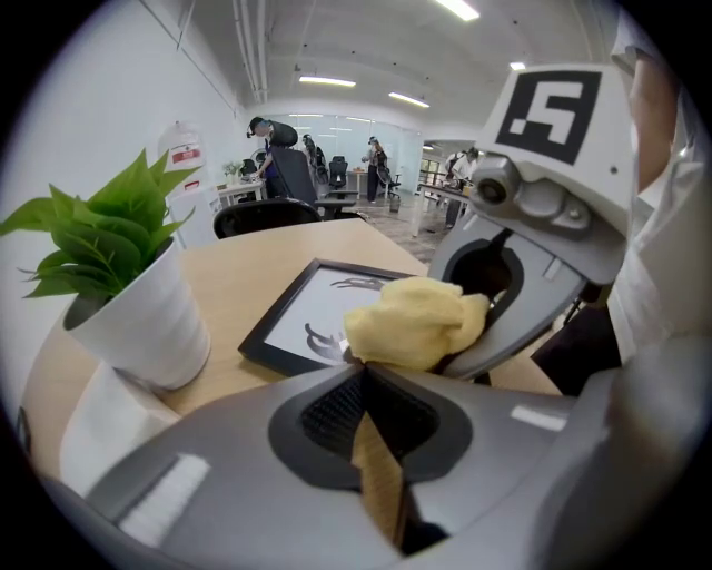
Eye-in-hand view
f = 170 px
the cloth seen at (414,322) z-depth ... 8 centimetres
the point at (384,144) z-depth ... 393 centimetres
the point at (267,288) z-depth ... 19 centimetres
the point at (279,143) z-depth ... 86 centimetres
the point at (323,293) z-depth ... 18 centimetres
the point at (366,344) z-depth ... 10 centimetres
